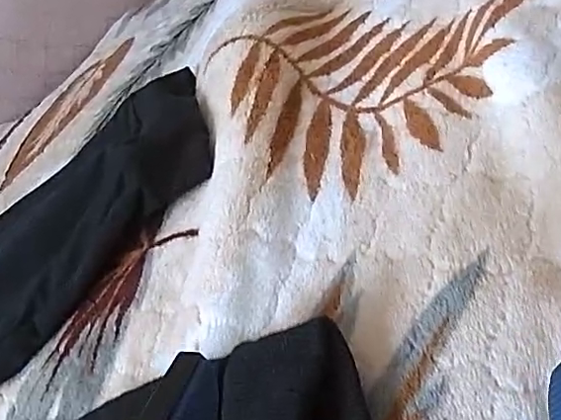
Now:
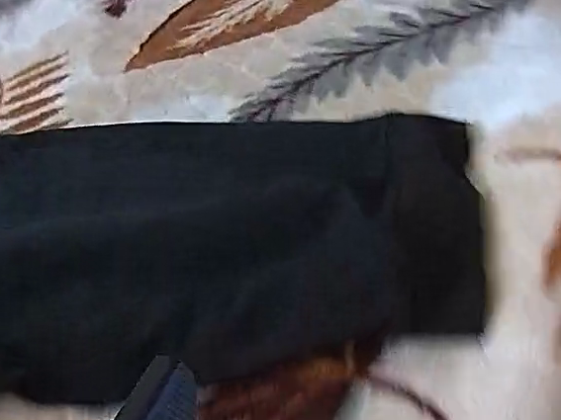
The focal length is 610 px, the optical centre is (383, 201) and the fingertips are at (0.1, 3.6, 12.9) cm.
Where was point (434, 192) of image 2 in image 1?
[163, 112]
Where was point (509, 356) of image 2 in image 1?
[222, 167]
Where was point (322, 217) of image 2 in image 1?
[98, 172]
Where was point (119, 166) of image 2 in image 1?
out of view
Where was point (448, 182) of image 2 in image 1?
[173, 102]
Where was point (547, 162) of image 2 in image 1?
[226, 48]
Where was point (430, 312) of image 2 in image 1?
[170, 176]
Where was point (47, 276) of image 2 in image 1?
out of view
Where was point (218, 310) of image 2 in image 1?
[59, 266]
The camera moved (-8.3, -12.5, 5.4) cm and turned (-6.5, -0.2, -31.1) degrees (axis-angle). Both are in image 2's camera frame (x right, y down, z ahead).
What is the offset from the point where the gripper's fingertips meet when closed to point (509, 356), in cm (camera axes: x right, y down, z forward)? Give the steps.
In image 1: (222, 167)
Lens distortion: small
Without the rotation = (222, 167) rotated by (6.5, 0.2, 31.1) degrees = (281, 20)
Parallax in y = 20 - 356 = -336 px
Pixels from centre = 20 - 201 = -181 px
Depth = (focal length · move down - pixels from centre · move ahead) / parallax = (610 · (-12.5) - (-181) · 5.4) / (-336) = (-7625 - (-977.4)) / (-336) = -6647.6 / (-336) = 19.8 cm
Right of the camera ≈ 4.2 cm
Down from the camera ≈ 5.2 cm
From the fingertips = (right, down, depth) - fingertips = (4.2, 5.2, 19.8) - (0.1, 3.6, 12.9) = (4.1, 1.6, 6.9) cm
Is that point where the fingertips would close? no
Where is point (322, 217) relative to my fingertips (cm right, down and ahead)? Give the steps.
In image 1: (98, 172)
Lens distortion: too large to triangulate
Depth ≈ 21.8 cm
Right of the camera = (x - centre x) · depth / focal length = (322 - 383) · 21.8 / 610 = -2.2 cm
Down from the camera = (y - centre y) · depth / focal length = (217 - 201) · 21.8 / 610 = 0.6 cm
From the fingertips = (right, down, depth) - fingertips = (-2.2, 0.6, 21.8) - (0.1, 3.6, 12.9) = (-2.3, -3.0, 8.9) cm
Is that point where the fingertips would close? no
